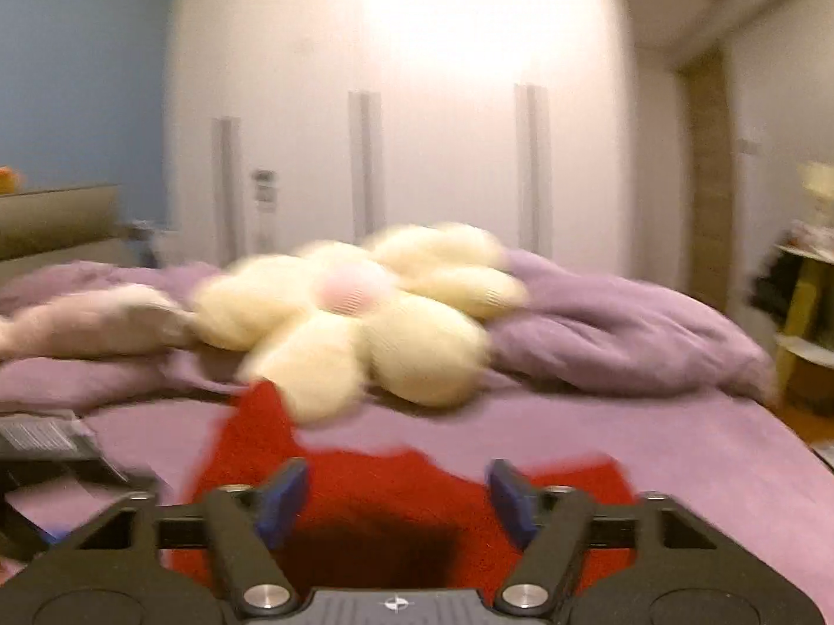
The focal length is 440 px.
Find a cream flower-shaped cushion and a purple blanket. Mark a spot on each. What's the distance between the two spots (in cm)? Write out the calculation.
Cream flower-shaped cushion: pixel (330, 318), depth ≈ 63.8 cm
Purple blanket: pixel (600, 334), depth ≈ 56.5 cm
Offset across the image ≈ 38.5 cm
Depth offset = 63.8 - 56.5 = 7.3 cm
Straight-line distance = √(offset across the image² + depth offset²) = √(38.5² + 7.3²) = 39.2 cm
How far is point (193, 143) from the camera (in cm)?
204.2
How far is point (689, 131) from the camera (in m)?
2.27
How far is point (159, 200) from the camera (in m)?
2.10
